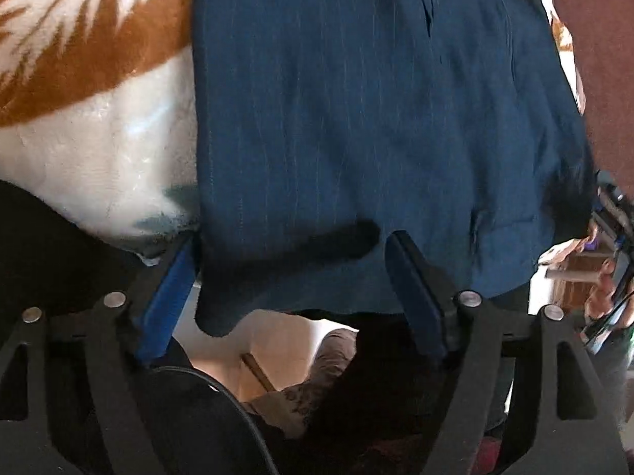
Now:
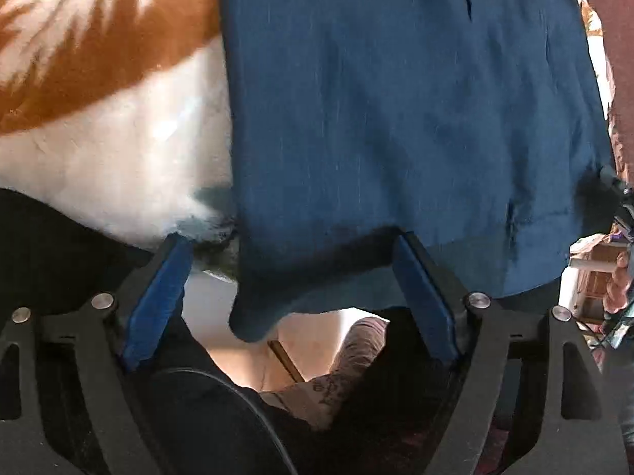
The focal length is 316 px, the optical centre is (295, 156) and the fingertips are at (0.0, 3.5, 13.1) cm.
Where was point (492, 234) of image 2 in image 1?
[454, 240]
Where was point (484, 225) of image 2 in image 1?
[444, 230]
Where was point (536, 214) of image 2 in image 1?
[499, 221]
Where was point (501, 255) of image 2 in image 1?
[464, 262]
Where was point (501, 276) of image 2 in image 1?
[465, 282]
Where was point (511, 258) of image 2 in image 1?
[476, 265]
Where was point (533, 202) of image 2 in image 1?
[496, 209]
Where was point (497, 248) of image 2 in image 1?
[460, 254]
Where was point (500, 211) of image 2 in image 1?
[462, 218]
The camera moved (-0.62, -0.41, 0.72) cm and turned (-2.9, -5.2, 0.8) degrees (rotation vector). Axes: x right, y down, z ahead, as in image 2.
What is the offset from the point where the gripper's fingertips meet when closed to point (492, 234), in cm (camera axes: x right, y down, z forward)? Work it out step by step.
Same point in image 1: (454, 240)
Lens distortion: too large to triangulate
Depth by eye ≈ 13.9 cm
Right of the camera ≈ 10.4 cm
Down from the camera ≈ 4.1 cm
From the fingertips = (right, down, depth) - fingertips = (10.4, 4.1, 13.9) - (0.0, 3.5, 13.1) = (10.4, 0.6, 0.8) cm
Would closing now pinch that exact spot? no
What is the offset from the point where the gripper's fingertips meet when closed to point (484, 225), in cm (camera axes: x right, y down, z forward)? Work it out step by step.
Same point in image 1: (444, 230)
Lens distortion: too large to triangulate
Depth by eye ≈ 13.6 cm
Right of the camera ≈ 9.5 cm
Down from the camera ≈ 3.5 cm
From the fingertips = (right, down, depth) - fingertips = (9.5, 3.5, 13.6) - (0.0, 3.5, 13.1) = (9.5, 0.0, 0.5) cm
Would closing now pinch that exact spot? no
